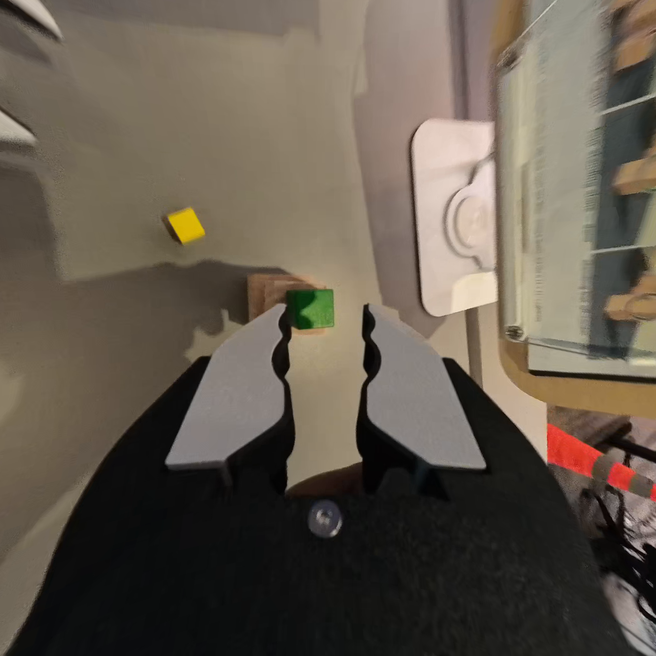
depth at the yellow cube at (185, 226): 22 cm
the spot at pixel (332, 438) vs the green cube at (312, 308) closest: The green cube at (312, 308)
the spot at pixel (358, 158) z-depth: 29 cm
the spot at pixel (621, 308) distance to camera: 20 cm
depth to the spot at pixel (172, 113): 22 cm
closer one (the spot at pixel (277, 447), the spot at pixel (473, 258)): The spot at pixel (277, 447)
